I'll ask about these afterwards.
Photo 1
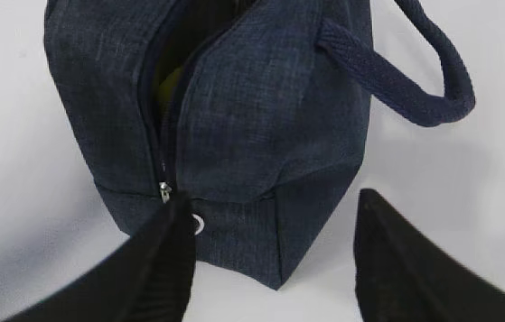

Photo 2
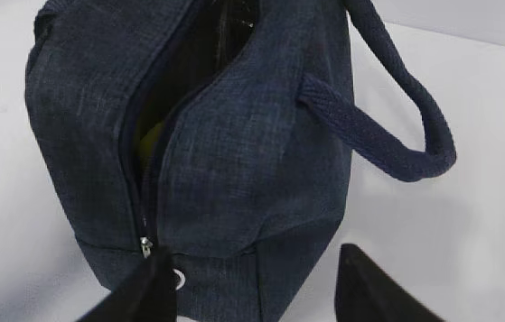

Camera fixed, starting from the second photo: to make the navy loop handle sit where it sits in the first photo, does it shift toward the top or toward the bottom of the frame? toward the top
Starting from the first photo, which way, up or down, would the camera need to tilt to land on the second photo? up
